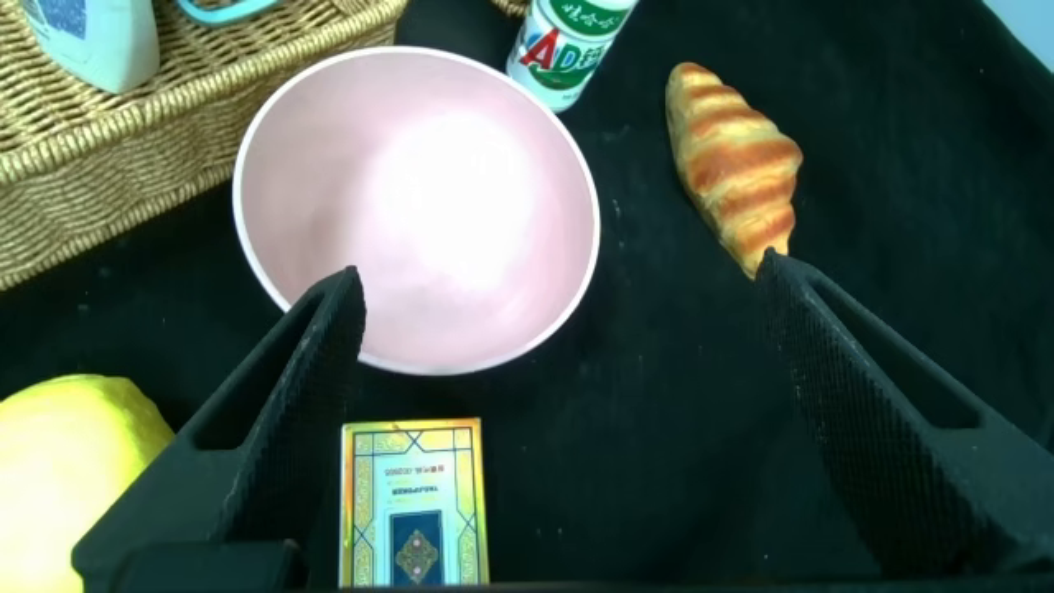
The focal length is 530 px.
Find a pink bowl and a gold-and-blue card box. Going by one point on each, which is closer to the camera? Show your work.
Pink bowl: pixel (412, 172), depth ≈ 27.8 cm
Gold-and-blue card box: pixel (412, 462), depth ≈ 23.0 cm
Comparison: 23.0 < 27.8
Answer: gold-and-blue card box
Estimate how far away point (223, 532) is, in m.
0.061
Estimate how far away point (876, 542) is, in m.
0.082
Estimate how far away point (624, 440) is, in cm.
27.9
